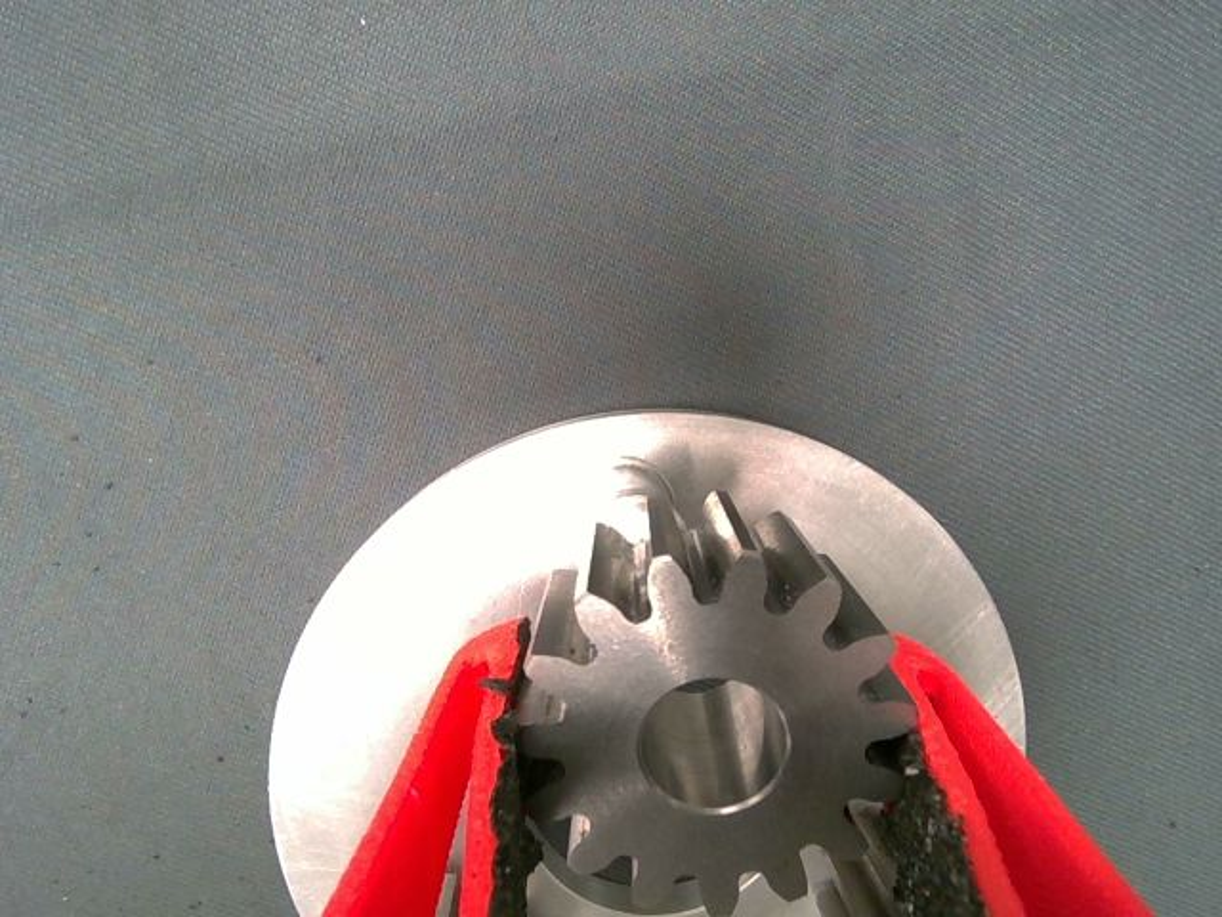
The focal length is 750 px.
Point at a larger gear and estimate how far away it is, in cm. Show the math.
Location: (757, 753)
Edges: (527, 677), (907, 730)
Size in pixels = √((907 − 527)² + (730 − 677)²) = 384 px
Actual size ≈ 3.9 cm
Depth = focal length × actual size ÷ size in pixels = 750 × 3.9 ÷ 384 = 7.6 cm
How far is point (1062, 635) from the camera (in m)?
0.15
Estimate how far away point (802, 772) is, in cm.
7.5
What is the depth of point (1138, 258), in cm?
13.7
